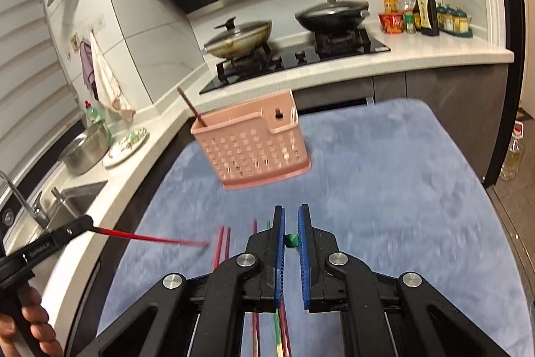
Is the pink perforated plastic utensil basket at (251, 141) too wide to fit between the fingers when they open to 8 cm? Answer in JSON. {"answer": true}
Express, in the camera's frame, the shift needed to bring the red chopstick at (200, 119) to the location of the pink perforated plastic utensil basket at (251, 141): left/right, up/down, forward/back. Report lengths in cm. Count right and down and forward as positive. Answer in JSON. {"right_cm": 10.7, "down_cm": 4.5, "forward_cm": -2.6}
